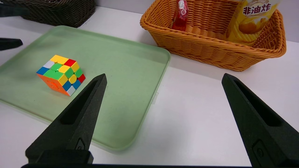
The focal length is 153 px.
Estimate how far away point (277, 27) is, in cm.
32.1
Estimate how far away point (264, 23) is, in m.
0.295
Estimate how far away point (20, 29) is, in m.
0.506
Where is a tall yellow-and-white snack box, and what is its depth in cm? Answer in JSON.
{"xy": [251, 19], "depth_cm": 29.0}
